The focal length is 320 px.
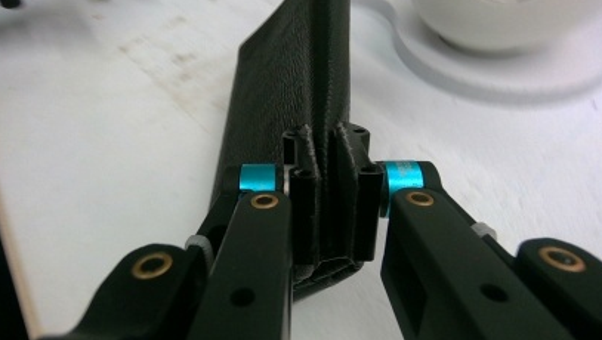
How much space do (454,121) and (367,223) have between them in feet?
0.548

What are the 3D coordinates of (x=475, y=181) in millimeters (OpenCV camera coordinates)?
(106, 7, 196)

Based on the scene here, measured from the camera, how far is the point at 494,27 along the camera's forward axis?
7.96 inches

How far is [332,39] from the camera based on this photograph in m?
0.142

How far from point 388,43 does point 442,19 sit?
0.209ft

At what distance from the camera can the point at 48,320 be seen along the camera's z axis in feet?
0.567

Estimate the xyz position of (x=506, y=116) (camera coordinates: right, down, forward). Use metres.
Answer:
(0.142, -0.037, 0.222)

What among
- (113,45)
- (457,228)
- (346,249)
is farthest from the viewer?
(113,45)

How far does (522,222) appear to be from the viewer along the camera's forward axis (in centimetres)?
17.8

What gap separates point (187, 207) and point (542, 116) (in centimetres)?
24.5

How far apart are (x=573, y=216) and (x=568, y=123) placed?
73 mm

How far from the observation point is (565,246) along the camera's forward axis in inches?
2.47

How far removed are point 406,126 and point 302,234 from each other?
0.528ft

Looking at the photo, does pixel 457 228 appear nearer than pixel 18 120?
Yes

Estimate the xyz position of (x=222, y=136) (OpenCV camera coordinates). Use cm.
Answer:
(-5.7, -2.4, 23.3)

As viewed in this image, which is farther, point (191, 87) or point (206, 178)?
point (191, 87)

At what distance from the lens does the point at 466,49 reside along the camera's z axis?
241 mm

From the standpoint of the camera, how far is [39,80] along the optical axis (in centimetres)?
30.8

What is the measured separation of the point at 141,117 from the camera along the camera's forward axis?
0.857 feet

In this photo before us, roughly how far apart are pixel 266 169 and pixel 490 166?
0.165m

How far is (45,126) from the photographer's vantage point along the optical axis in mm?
268

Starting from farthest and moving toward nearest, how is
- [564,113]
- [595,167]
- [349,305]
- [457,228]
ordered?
[564,113]
[595,167]
[349,305]
[457,228]

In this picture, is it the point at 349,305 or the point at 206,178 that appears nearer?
the point at 349,305
